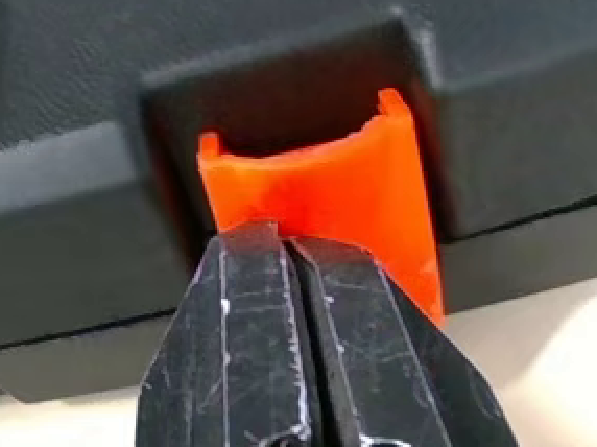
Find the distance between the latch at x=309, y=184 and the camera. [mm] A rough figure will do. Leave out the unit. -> 104
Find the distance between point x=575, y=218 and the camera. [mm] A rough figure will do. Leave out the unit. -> 128
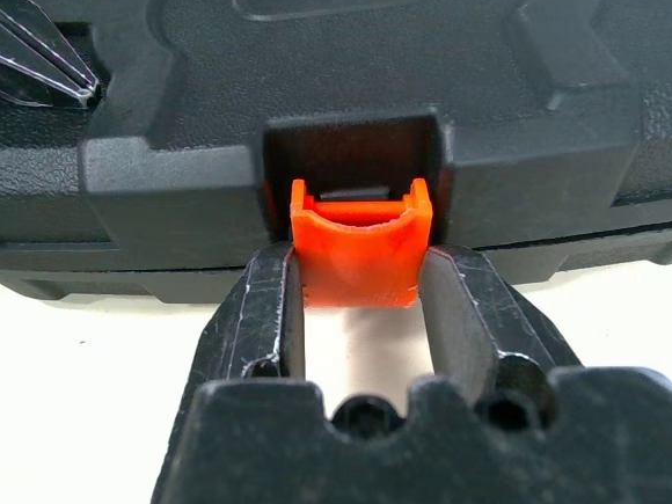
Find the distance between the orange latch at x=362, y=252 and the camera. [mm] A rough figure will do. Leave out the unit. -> 99
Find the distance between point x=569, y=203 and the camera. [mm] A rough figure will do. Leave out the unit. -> 100
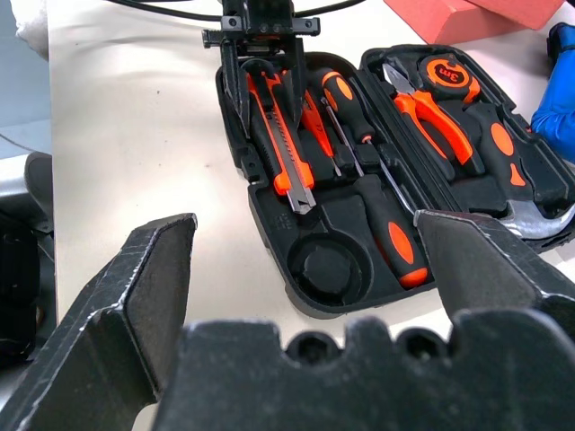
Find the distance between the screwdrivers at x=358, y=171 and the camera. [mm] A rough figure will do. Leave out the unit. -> 283
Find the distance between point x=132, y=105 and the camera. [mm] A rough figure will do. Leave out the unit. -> 303
